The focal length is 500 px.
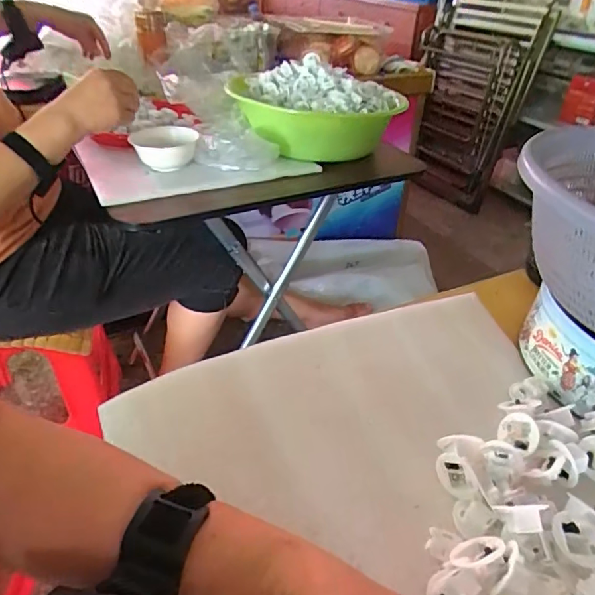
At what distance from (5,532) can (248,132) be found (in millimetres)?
675

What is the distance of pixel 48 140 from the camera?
754mm

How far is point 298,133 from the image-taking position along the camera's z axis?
84.0cm

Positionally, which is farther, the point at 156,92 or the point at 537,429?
the point at 156,92

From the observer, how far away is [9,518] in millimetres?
276

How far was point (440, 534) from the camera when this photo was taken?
32.8 cm

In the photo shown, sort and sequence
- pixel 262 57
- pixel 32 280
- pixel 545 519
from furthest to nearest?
1. pixel 262 57
2. pixel 32 280
3. pixel 545 519

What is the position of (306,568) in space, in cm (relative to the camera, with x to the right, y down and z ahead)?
(0.5, 13.7, 25.8)

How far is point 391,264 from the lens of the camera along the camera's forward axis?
1.662 meters

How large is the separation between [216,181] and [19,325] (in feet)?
1.322

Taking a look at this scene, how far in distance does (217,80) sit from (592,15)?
6.290 ft

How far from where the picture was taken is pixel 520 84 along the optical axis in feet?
6.908

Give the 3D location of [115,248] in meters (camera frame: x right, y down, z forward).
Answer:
(-0.315, -0.086, 0.874)

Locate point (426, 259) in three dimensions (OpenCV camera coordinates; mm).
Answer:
(446, -131, 1702)

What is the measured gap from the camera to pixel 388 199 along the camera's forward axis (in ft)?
5.626

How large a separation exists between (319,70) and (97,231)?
0.510 m

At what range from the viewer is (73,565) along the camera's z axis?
279 mm

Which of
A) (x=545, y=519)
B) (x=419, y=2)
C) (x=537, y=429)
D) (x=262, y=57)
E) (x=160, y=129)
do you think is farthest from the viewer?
(x=419, y=2)

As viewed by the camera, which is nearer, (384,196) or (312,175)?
(312,175)

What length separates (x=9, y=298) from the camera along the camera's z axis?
0.790 m

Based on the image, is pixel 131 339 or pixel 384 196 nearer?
pixel 131 339

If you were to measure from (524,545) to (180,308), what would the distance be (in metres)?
0.816

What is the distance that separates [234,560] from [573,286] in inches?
12.14
